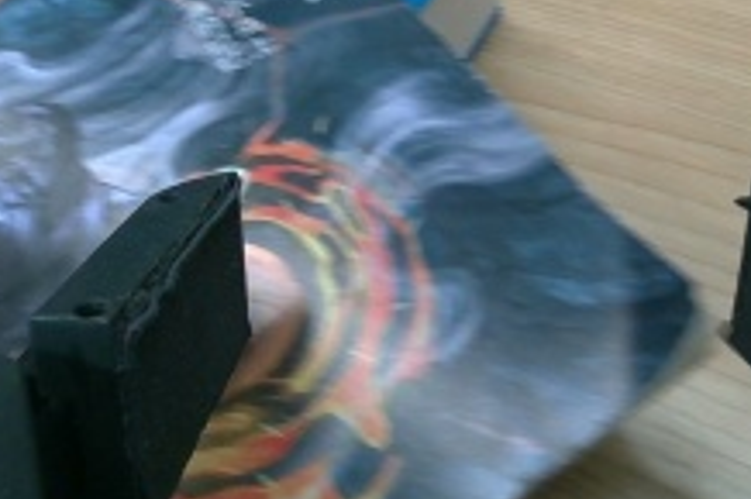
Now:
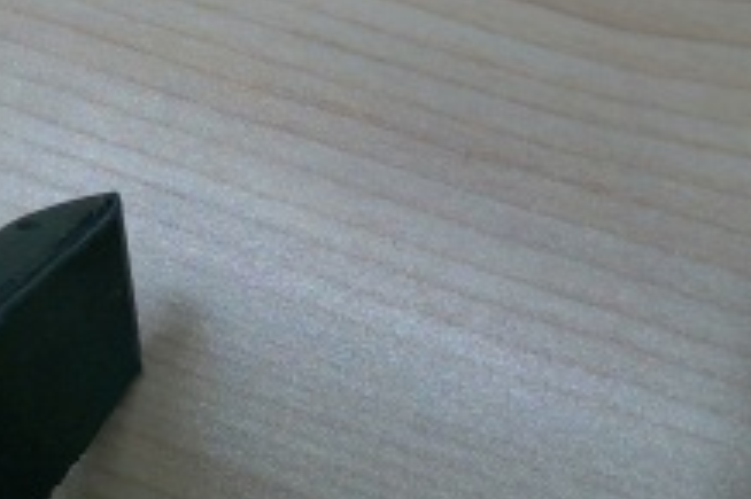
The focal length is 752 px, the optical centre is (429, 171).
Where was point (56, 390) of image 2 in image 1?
on the gripper
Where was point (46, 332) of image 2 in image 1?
on the gripper
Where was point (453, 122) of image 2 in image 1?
out of view
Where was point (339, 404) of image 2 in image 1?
out of view
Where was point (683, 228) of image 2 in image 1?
out of view
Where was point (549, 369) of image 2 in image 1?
out of view
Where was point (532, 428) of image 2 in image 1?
out of view
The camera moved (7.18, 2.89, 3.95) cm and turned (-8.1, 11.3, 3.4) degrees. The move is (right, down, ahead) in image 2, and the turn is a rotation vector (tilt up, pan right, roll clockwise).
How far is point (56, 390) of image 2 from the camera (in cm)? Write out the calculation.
Match in image 1: it moves with the camera, so can't triangulate
Estimated depth ≈ 6.8 cm
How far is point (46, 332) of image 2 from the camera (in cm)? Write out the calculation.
Match in image 1: it moves with the camera, so can't triangulate
Estimated depth ≈ 6.6 cm
